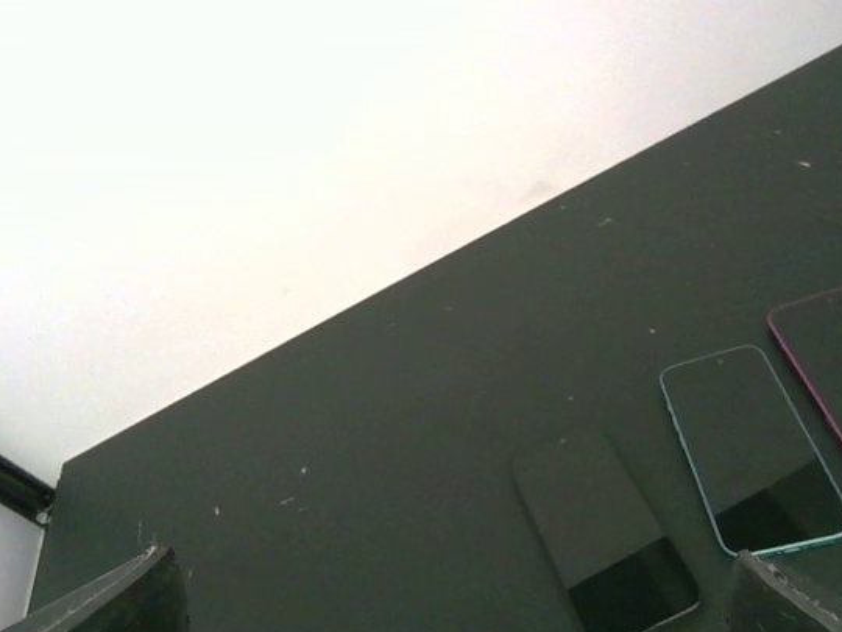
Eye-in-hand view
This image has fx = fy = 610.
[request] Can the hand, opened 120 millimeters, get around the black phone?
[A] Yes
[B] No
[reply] A
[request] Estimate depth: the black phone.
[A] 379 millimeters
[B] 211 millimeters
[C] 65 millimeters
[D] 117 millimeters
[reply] A
